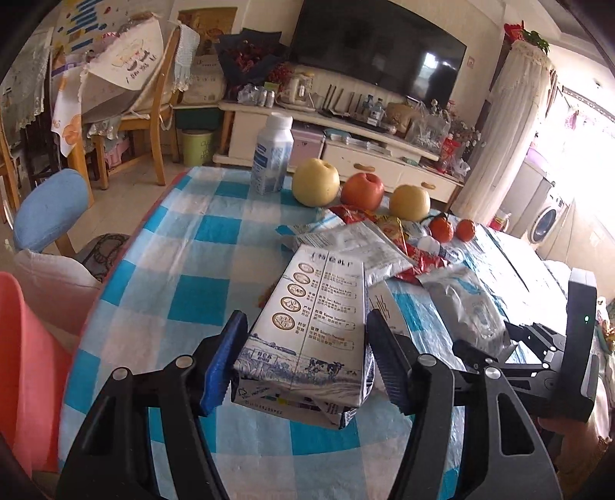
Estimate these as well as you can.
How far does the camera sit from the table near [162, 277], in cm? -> Roughly 21.5 cm
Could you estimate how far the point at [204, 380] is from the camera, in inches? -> Roughly 2.5 in
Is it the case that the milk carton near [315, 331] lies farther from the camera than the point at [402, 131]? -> No
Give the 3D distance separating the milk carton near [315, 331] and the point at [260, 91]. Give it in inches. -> Roughly 52.6 in
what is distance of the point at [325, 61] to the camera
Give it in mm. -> Roughly 1127 mm
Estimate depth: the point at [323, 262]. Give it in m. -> Roughly 0.164 m
